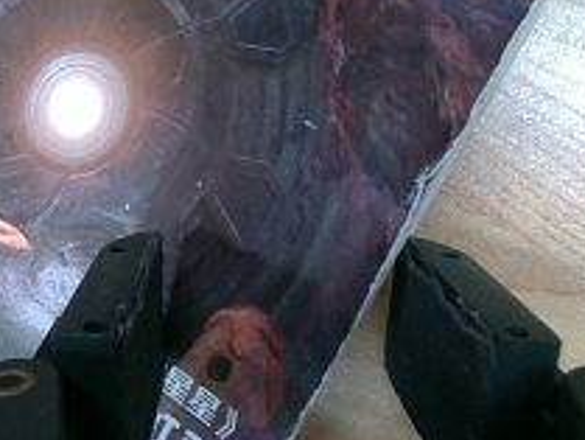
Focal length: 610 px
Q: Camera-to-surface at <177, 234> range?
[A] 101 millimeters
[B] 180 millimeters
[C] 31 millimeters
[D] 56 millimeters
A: A
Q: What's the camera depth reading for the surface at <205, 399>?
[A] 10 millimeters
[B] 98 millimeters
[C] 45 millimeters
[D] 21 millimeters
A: B
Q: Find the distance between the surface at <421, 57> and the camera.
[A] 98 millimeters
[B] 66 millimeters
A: A
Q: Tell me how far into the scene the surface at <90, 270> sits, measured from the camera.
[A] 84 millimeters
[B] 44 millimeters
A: A
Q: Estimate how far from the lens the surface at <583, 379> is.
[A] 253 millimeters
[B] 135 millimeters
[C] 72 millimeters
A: C
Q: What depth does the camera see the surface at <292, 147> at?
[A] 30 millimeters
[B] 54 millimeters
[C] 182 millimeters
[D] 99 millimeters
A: D
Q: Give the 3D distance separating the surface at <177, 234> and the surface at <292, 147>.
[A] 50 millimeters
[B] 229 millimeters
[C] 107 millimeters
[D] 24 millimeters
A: D
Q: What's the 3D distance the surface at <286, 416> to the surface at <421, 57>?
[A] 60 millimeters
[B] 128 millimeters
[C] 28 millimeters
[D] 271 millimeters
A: A
